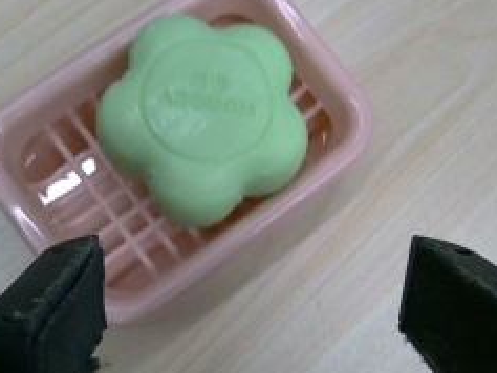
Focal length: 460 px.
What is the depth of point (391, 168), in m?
0.19
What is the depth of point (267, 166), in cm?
13.7
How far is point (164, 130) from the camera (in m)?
0.13
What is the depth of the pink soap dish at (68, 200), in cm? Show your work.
Actual size ≈ 12.5 cm
Edges: (29, 246), (315, 33)
Size in the image = sqrt((315 - 29)^2 + (246 - 33)^2) = 357 px
Depth = focal length * actual size / size in the image = 460 * 12.5 / 357 = 16.1 cm
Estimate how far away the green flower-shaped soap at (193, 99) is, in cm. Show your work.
Actual size ≈ 6.5 cm
Edges: (134, 42), (284, 186)
Size in the image = sqrt((284 - 134)^2 + (186 - 42)^2) = 208 px
Depth = focal length * actual size / size in the image = 460 * 6.5 / 208 = 14.4 cm
